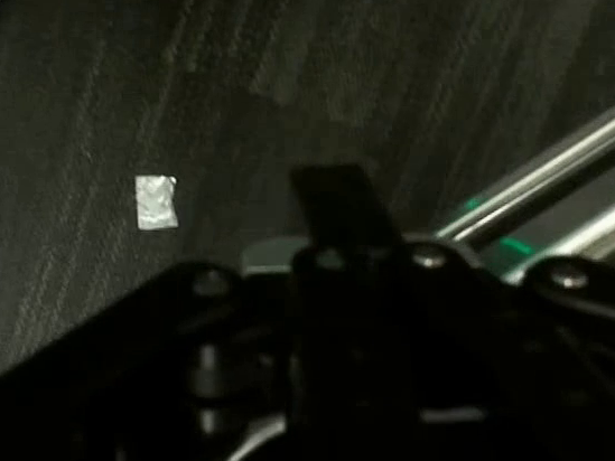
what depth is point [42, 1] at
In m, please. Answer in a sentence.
From the lens, point [42, 1] is about 1.031 metres away.

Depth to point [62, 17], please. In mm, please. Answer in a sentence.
In this image, the depth of point [62, 17] is roughly 1036 millimetres.

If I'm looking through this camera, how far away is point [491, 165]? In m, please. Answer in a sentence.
The distance from the camera to point [491, 165] is 1.115 metres.

